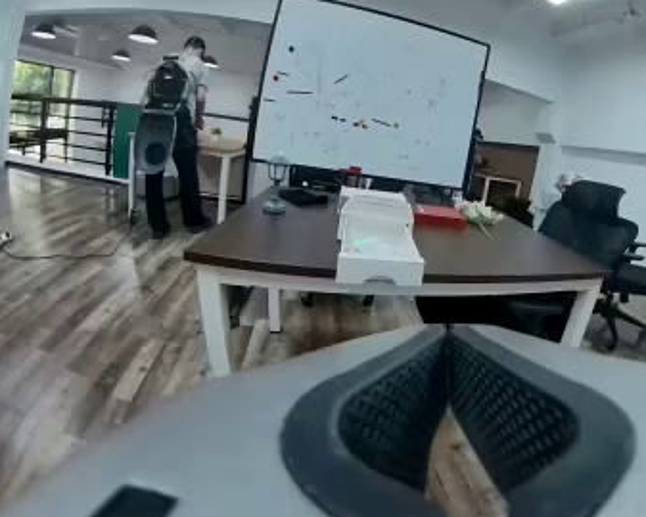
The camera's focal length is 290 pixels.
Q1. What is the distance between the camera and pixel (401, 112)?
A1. 135.3 cm.

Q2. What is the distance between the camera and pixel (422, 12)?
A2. 255.7 cm.

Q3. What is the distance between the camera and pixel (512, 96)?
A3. 314.3 cm.

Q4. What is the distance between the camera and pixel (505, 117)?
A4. 331.4 cm.

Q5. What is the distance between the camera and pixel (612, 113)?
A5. 192.8 cm.

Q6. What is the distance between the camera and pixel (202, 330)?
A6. 159.0 cm.

